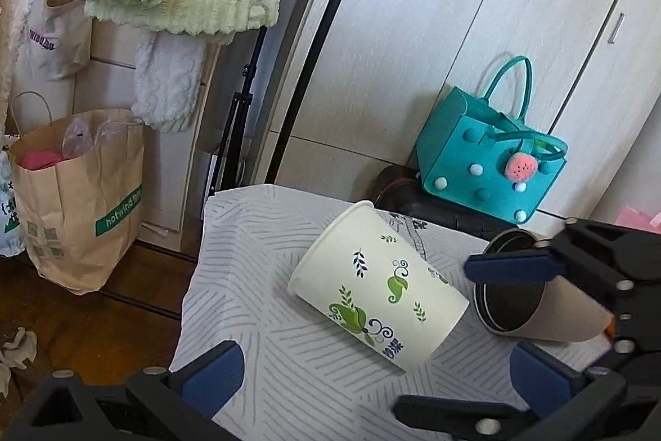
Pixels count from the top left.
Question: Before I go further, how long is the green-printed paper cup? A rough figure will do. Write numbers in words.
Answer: three inches

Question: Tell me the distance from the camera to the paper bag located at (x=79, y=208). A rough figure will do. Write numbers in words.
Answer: twenty-six inches

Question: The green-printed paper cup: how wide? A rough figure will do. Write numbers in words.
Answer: two inches

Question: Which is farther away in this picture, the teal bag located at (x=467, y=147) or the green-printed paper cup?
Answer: the teal bag

